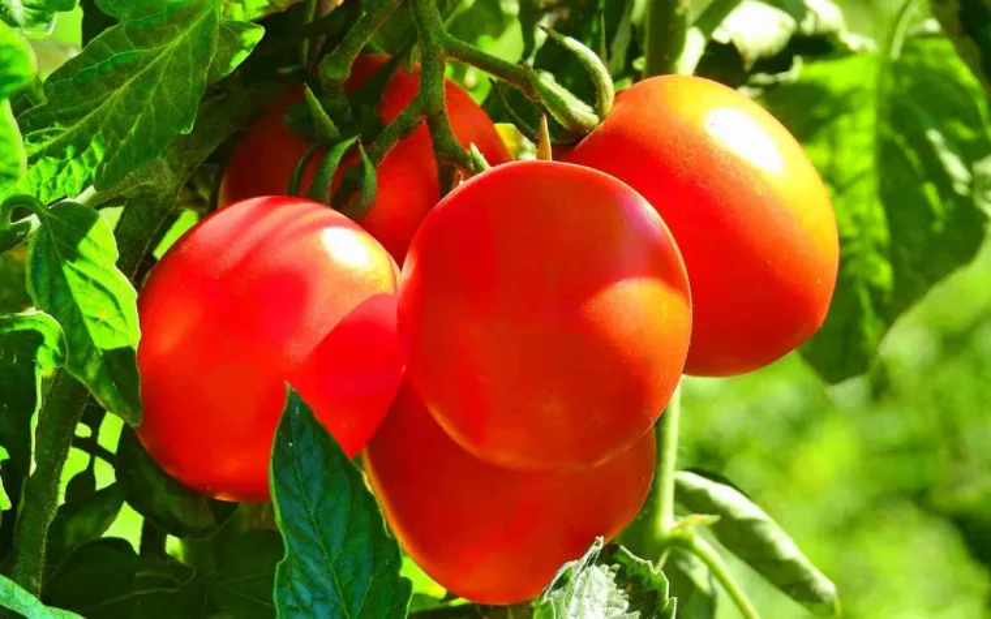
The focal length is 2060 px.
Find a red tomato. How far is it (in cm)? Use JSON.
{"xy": [545, 316], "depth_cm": 41.2}
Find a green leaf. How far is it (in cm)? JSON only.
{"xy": [88, 304], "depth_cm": 40.6}
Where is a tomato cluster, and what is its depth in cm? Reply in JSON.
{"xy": [488, 318], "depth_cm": 41.5}
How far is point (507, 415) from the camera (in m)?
0.416
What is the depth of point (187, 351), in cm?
43.1
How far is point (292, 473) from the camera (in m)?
0.388
